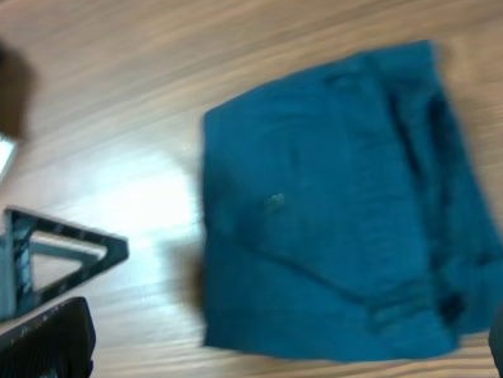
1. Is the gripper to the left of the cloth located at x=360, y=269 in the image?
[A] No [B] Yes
B
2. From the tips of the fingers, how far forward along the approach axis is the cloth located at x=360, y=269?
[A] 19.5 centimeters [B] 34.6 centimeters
A
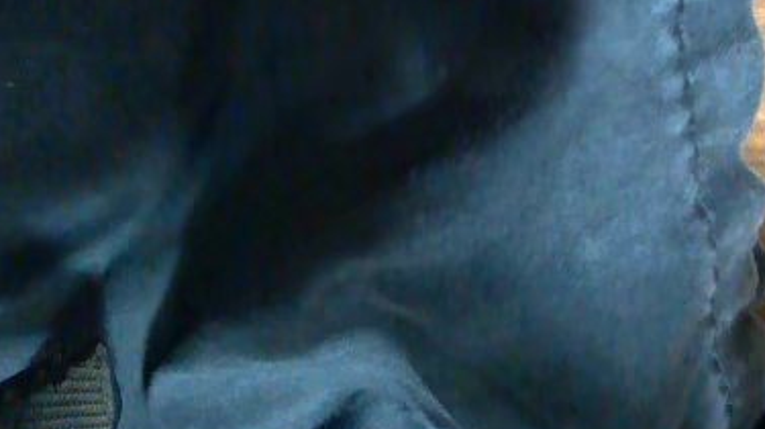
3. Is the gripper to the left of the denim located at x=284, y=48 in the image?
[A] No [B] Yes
A
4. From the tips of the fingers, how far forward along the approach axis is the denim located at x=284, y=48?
1.1 centimeters
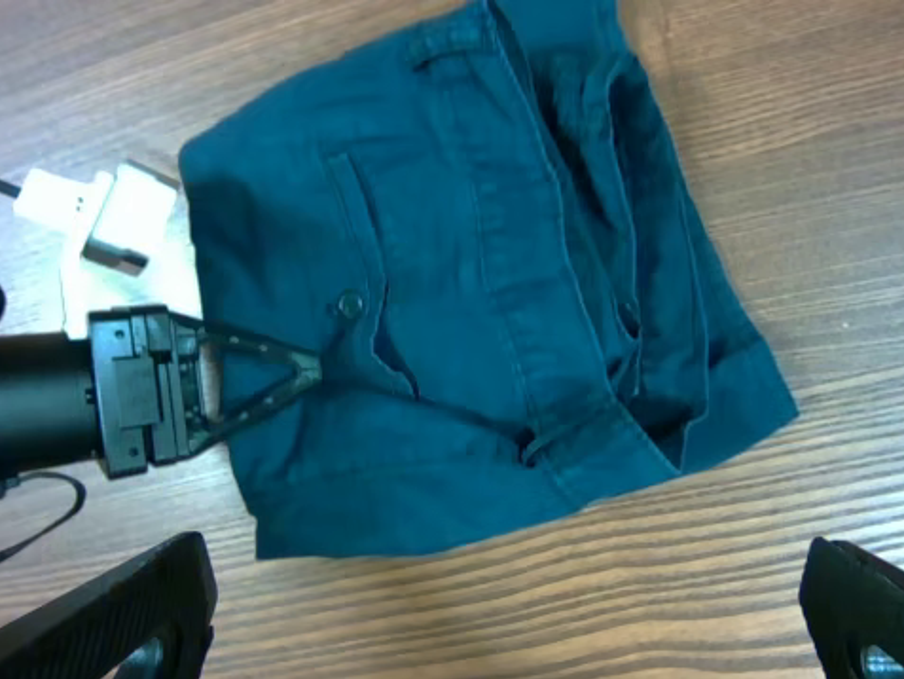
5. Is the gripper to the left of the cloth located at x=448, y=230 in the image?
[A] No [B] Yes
A
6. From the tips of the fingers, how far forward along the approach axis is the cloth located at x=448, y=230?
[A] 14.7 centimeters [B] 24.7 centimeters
B
